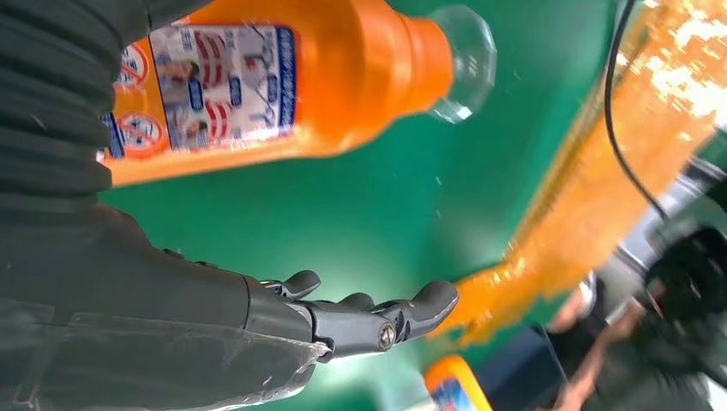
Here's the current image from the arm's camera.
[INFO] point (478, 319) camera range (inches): 24.8
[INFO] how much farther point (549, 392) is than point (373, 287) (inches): 12.3
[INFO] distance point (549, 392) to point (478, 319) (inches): 10.5
